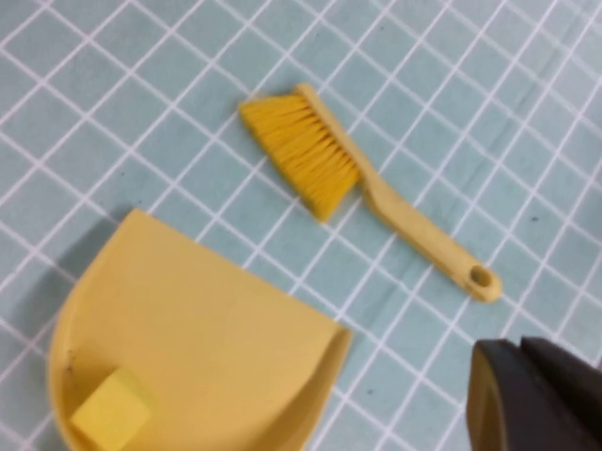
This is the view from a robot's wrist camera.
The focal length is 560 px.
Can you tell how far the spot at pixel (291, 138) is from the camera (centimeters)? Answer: Approximately 43.9 cm.
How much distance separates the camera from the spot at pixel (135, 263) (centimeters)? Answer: Maybe 39.8 cm.
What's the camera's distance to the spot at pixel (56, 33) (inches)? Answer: The spot at pixel (56, 33) sits about 16.6 in away.
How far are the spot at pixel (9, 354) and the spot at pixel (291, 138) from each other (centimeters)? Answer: Estimated: 24.6 cm.
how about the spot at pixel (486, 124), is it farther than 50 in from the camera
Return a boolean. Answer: False
